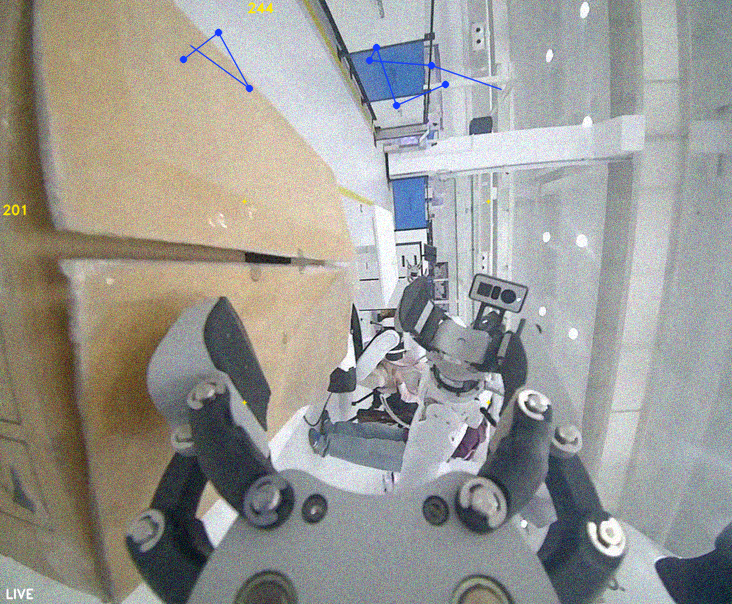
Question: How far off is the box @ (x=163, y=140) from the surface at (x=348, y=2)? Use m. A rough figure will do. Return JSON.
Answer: {"result_m": 3.7}

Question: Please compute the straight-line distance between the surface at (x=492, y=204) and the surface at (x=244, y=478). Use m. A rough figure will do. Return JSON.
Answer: {"result_m": 7.0}

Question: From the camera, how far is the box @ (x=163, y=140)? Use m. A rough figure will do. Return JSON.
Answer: {"result_m": 0.1}

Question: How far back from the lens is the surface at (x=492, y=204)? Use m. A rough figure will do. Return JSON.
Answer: {"result_m": 6.1}

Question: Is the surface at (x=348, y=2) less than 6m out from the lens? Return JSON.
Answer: {"result": true}

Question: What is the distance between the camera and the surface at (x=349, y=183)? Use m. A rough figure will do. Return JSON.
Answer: {"result_m": 3.6}

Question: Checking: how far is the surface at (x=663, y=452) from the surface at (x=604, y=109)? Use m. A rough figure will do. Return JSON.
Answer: {"result_m": 5.1}

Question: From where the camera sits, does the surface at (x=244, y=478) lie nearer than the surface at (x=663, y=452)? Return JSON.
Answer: {"result": true}

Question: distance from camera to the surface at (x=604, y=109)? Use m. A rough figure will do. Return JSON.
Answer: {"result_m": 3.8}

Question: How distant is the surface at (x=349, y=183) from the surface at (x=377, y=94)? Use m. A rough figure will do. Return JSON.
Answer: {"result_m": 1.7}

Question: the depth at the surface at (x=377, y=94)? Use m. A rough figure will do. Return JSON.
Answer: {"result_m": 4.2}

